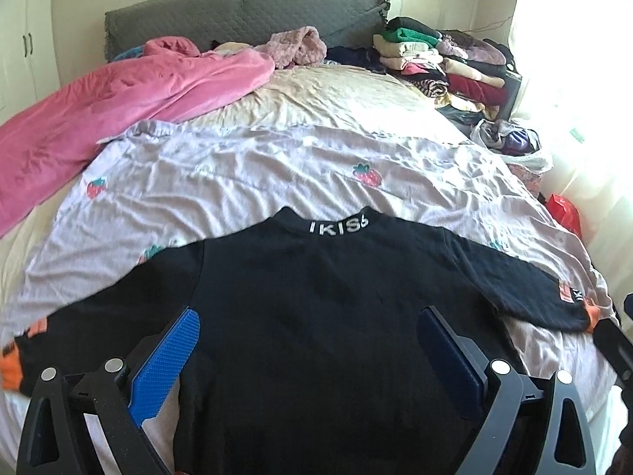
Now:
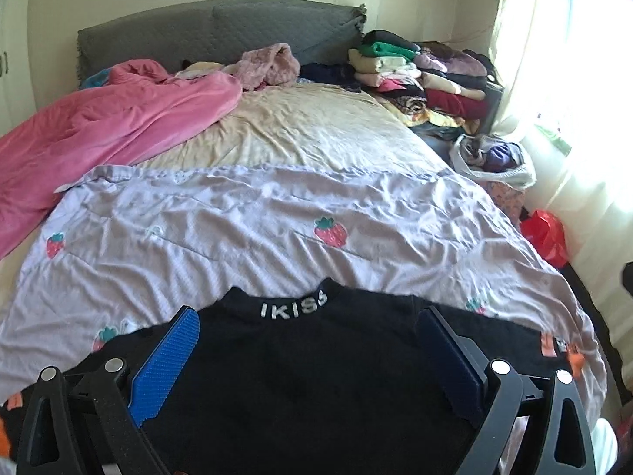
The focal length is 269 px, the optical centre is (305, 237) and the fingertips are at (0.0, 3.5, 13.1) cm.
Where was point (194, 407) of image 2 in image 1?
[242, 308]
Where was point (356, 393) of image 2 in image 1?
[398, 301]
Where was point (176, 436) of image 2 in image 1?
[221, 339]
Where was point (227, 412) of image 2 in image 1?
[277, 312]
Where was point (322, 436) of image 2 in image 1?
[368, 339]
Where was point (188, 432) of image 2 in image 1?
[234, 334]
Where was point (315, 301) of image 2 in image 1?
[358, 222]
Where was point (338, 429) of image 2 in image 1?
[382, 333]
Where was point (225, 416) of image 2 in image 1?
[274, 316]
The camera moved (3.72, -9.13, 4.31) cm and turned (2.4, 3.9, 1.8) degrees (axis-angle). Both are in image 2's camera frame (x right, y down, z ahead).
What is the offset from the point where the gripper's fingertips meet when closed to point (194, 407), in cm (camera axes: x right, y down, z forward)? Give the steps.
In image 1: (242, 308)
Lens distortion: too large to triangulate
Estimated depth ≈ 22.5 cm
Right of the camera ≈ -11.9 cm
Down from the camera ≈ 18.1 cm
From the fingertips = (right, down, depth) - fingertips = (-11.9, 18.1, 22.5) - (0.0, 3.5, 13.1) = (-11.9, 14.6, 9.4) cm
Between the fingers? no
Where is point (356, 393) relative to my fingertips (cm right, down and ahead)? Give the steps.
In image 1: (398, 301)
Lens distortion: too large to triangulate
Estimated depth ≈ 26.6 cm
Right of the camera ≈ 5.8 cm
Down from the camera ≈ 17.8 cm
From the fingertips = (right, down, depth) - fingertips = (5.8, 17.8, 26.6) - (0.0, 3.5, 13.1) = (5.8, 14.3, 13.5) cm
Between the fingers? no
